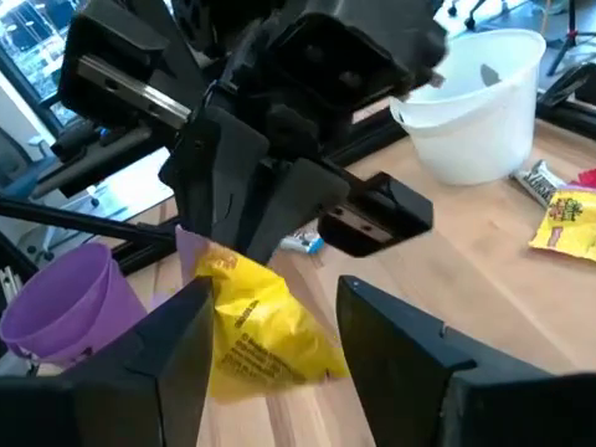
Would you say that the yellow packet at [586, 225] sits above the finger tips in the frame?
yes
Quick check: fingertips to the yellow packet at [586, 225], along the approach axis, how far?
about 21.8 cm
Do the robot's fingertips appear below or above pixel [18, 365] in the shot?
above
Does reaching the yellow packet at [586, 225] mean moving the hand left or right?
right
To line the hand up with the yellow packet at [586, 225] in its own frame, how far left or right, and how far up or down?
right by 27.7 cm, down by 6.3 cm
